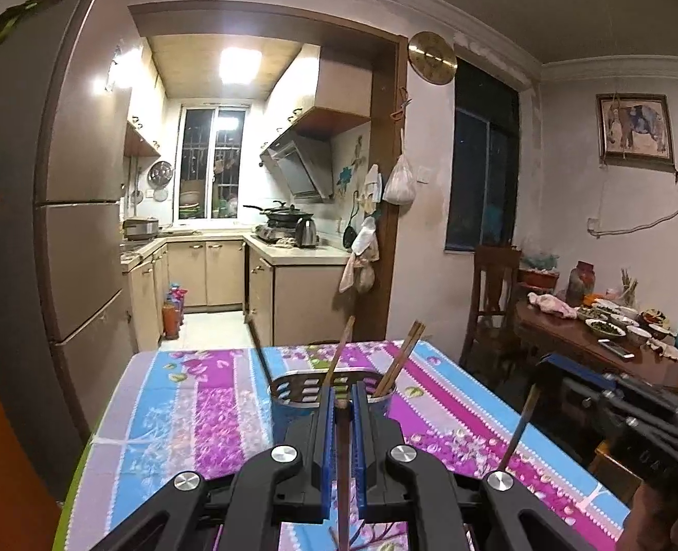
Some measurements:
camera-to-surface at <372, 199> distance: 5 feet
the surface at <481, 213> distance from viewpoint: 7 feet
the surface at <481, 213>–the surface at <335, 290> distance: 4 feet
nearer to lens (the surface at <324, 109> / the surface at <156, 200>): The surface at <324, 109>
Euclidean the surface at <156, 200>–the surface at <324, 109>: 7 feet
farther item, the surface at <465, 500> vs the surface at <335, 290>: The surface at <335, 290>
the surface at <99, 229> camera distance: 3 feet
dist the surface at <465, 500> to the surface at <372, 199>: 6 feet
